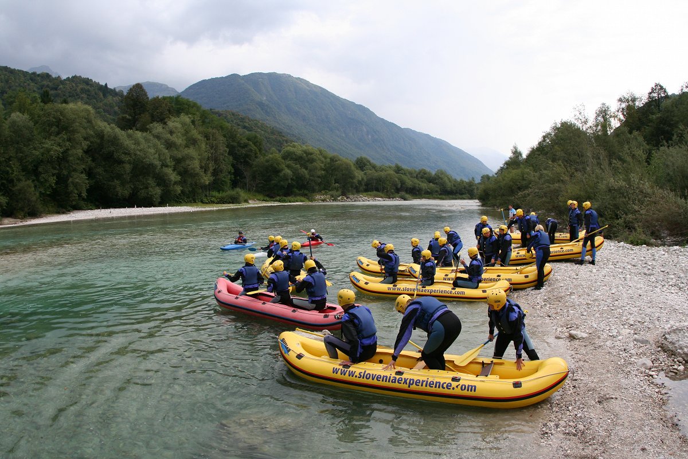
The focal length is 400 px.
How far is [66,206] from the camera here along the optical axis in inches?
1853

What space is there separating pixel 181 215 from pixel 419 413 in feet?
156

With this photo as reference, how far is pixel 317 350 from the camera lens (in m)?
8.38

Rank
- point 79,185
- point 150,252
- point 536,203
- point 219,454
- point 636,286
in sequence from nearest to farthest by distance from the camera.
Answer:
point 219,454 → point 636,286 → point 150,252 → point 536,203 → point 79,185

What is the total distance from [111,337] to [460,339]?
28.2 ft

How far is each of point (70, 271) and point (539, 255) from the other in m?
18.7

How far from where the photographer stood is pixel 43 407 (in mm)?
7082

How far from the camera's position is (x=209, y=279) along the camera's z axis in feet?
52.7

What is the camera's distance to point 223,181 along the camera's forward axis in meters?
77.2

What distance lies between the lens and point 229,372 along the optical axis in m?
8.31

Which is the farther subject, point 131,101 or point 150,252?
point 131,101

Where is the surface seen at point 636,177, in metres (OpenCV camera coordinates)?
(15.68, -2.82, 21.73)

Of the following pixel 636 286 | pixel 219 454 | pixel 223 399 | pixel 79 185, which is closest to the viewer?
pixel 219 454

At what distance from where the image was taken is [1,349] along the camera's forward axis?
950 cm

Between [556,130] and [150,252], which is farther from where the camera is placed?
[556,130]

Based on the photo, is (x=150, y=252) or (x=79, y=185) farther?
(x=79, y=185)

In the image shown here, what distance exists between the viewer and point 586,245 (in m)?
15.6

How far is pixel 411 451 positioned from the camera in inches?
228

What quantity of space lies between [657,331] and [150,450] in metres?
9.31

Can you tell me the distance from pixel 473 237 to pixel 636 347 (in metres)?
20.1

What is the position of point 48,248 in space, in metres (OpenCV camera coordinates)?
(-17.29, 1.12, 23.69)

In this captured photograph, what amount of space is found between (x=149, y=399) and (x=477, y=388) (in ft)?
19.0

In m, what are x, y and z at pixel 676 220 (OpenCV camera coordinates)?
(14.40, -0.39, 17.55)
